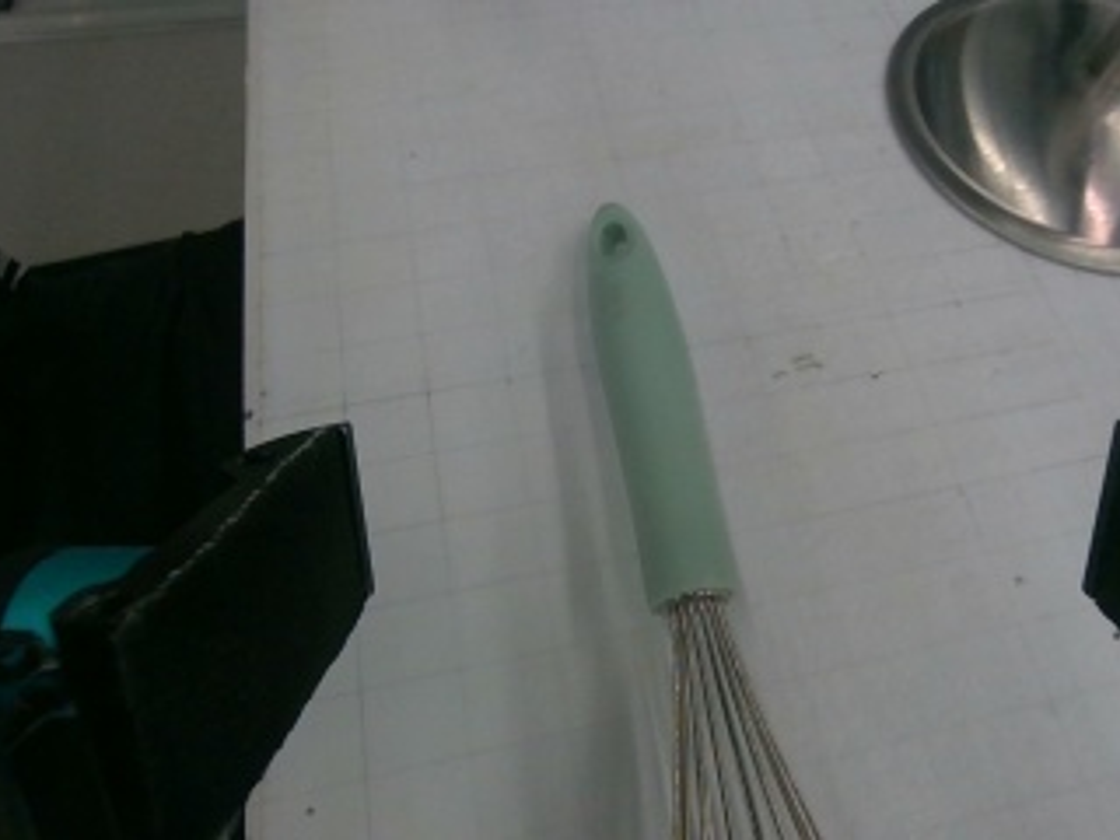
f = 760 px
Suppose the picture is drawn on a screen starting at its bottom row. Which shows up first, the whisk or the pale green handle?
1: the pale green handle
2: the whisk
2
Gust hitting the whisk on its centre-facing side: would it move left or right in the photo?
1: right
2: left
1
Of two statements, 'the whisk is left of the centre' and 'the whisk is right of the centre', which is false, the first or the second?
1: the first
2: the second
1
